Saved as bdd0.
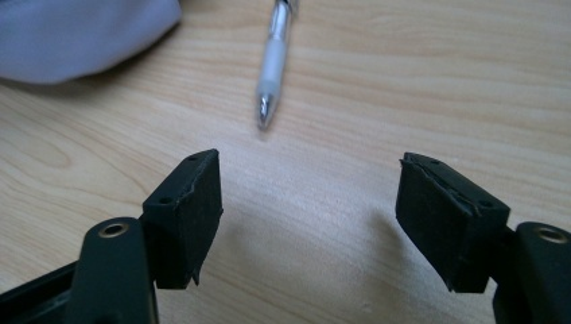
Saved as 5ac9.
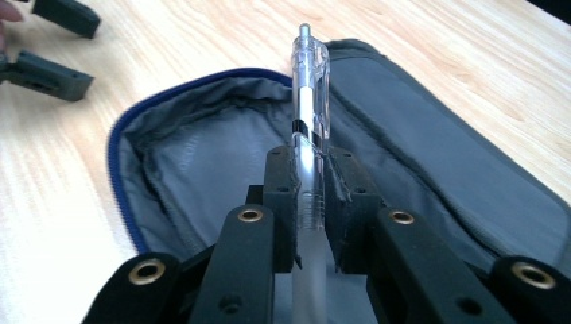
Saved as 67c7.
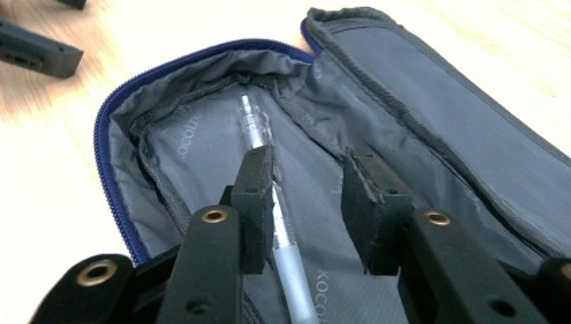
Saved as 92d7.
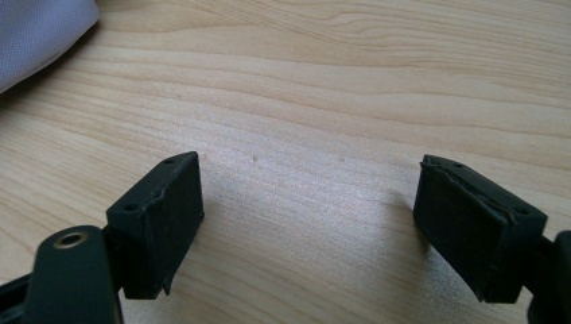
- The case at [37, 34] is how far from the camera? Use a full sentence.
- The distance from the camera to the case at [37, 34] is 0.118 m.
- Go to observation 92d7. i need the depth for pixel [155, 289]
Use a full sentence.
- Pixel [155, 289] appears at a camera distance of 0.063 m.
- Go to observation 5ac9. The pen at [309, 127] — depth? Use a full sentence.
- The picture puts the pen at [309, 127] at a depth of 0.101 m.
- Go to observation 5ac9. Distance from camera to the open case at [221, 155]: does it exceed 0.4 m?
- No
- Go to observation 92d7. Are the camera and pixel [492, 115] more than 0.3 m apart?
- No
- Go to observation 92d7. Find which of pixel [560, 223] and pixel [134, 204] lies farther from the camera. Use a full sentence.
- Seen from the camera, of pixel [560, 223] and pixel [134, 204] the further one is pixel [560, 223].
